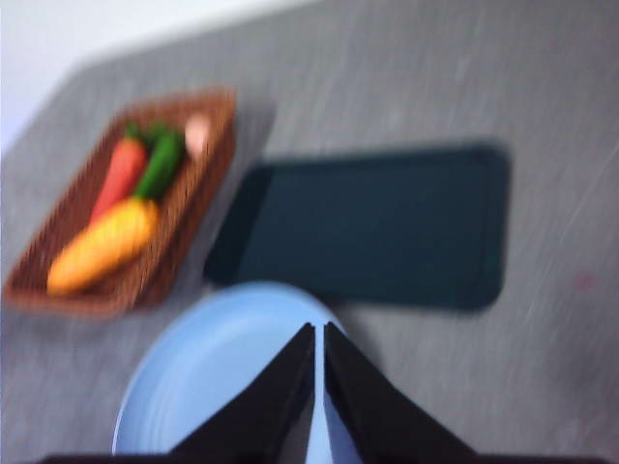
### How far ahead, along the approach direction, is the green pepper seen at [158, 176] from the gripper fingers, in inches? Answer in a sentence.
Moving straight along its axis, the tool tip reaches the level of the green pepper seen at [158, 176] after 14.9 in.

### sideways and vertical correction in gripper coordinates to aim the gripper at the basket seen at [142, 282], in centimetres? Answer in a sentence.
Aligning the claw with the basket seen at [142, 282] in the end effector's frame takes 14.8 cm left and 10.3 cm down.

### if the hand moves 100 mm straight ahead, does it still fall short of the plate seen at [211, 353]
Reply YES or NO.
YES.

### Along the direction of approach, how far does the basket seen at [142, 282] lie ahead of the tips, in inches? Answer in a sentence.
Along the gripper's pointing direction, the basket seen at [142, 282] lies ahead of the fingertips by 8.9 in.

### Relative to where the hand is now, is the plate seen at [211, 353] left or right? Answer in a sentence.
With respect to the fingers, the plate seen at [211, 353] is located on the left.

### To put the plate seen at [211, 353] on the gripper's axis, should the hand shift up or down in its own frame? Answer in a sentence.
For pointing at the plate seen at [211, 353], the required vertical shift in the gripper's frame is down.

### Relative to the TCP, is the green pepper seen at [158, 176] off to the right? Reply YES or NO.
NO.

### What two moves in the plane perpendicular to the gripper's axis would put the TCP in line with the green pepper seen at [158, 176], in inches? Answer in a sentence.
To line the gripper up with the green pepper seen at [158, 176] in its own frame, it should move 7.1 in left and 1.9 in down.

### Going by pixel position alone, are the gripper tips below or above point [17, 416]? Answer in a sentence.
In the shot, the gripper tips are above point [17, 416].

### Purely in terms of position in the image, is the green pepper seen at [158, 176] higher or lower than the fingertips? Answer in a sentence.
In the image, the green pepper seen at [158, 176] appears higher than the fingertips.

